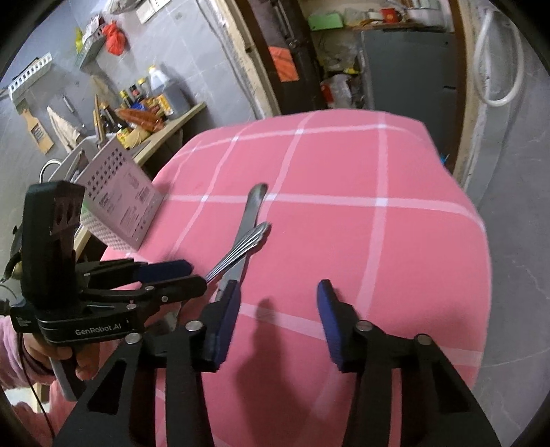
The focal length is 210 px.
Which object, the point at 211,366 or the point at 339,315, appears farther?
the point at 339,315

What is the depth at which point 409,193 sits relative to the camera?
144mm

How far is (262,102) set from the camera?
634mm

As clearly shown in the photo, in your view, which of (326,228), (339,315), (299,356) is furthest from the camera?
(326,228)

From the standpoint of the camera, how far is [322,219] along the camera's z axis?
16.5cm

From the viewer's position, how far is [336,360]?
0.227 feet

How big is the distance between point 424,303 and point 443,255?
38 mm

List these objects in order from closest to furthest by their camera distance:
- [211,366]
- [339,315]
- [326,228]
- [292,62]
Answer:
[211,366], [339,315], [326,228], [292,62]

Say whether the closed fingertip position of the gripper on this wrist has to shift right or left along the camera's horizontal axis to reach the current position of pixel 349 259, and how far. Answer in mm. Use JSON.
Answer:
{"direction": "right", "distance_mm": 48}

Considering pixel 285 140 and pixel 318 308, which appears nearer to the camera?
pixel 318 308

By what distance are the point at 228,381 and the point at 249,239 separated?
0.115 meters

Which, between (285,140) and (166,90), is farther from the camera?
(166,90)

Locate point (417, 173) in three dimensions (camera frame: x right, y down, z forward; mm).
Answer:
(122, -50, 149)

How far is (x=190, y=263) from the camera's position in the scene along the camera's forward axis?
19.5 cm

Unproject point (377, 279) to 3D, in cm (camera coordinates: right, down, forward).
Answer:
(6.3, 3.0, 11.9)

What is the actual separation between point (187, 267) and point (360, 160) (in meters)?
0.193

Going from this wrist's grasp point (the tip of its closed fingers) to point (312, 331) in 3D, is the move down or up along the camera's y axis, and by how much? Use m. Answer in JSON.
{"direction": "down", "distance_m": 0.023}

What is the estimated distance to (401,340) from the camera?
68 millimetres

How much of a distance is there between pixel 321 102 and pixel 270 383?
1.570 m

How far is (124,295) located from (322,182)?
0.184 metres

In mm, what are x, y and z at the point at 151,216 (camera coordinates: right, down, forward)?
(-189, -23, 279)

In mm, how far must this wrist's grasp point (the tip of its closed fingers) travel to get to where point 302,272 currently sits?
25

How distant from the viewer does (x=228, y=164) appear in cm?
26.5

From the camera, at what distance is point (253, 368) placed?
0.114 m

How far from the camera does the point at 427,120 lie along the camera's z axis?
2.331 ft

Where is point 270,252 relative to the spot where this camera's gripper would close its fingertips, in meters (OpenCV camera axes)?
(-0.006, -0.019, 0.039)

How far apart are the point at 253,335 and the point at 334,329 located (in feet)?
0.227
